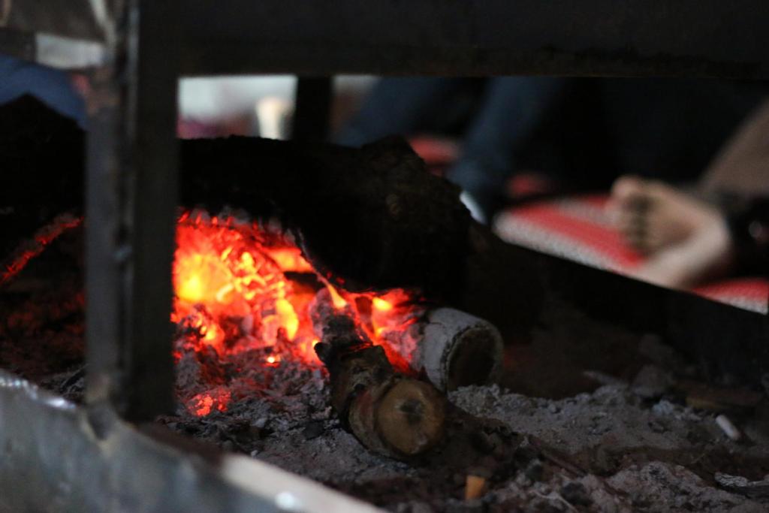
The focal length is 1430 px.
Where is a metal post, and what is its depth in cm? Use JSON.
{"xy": [312, 108], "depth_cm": 210.5}
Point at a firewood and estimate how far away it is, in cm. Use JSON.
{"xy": [378, 395], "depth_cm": 114.0}
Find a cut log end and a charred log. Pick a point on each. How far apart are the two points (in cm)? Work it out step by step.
Cut log end: at (459, 350), depth ≈ 127.1 cm
Charred log: at (342, 206), depth ≈ 126.3 cm
Gap in the image plane ≈ 16.4 cm
Depth gap = 127.1 − 126.3 = 0.8 cm
Total distance = √(gap in the image plane² + depth gap²) = √(16.4² + 0.8²) = 16.4 cm
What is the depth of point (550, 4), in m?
1.145
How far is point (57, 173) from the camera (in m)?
1.268
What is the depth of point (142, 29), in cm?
96.7
